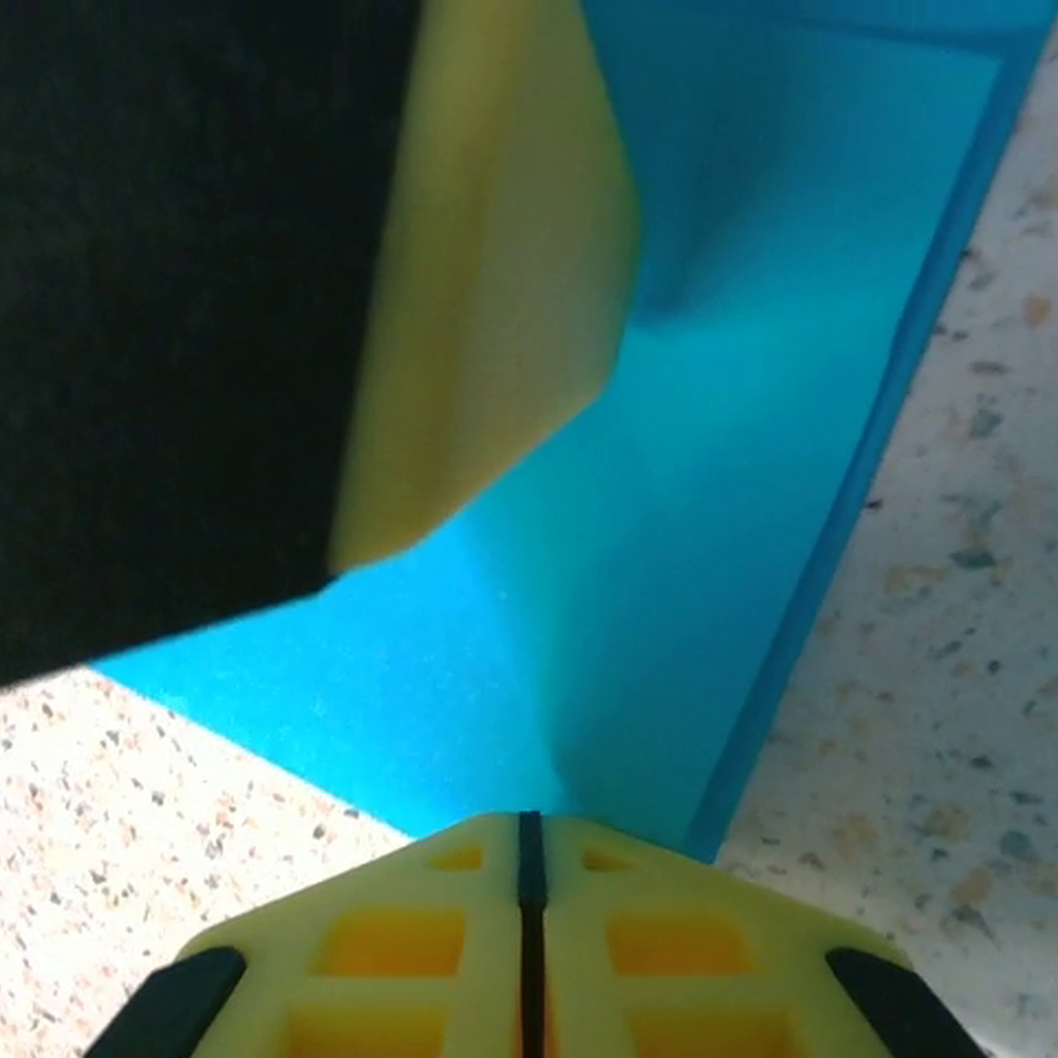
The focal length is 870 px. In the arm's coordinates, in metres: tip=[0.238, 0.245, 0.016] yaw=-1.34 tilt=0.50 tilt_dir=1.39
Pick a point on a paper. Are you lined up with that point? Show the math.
Paper: pixel (691, 554)
Spot straight below the gripper: (565, 816)
Error right in the image ≈ 0.014 m
Error up in the image ≈ 0.034 m
Image right, in the arm's axes = (cos(yaw), sin(yaw)) = (cos(-1.34), sin(-1.34)) = (0.229, -0.973)
Image up, in the arm's axes = (-sin(yaw), cos(yaw)) = (0.973, 0.229)
Move = error right · image right + error up · image up = 0.014 · (0.229, -0.973) + 0.034 · (0.973, 0.229) = (0.036, -0.006) m
New position = tip + move = (0.238, 0.245) + (0.036, -0.006) = (0.274, 0.239) m
Distance to move = √(0.036² + (-0.006)²) = 0.036 m
Lined up (within 0.02 m)? 0.036 ≥ 0.02, so no
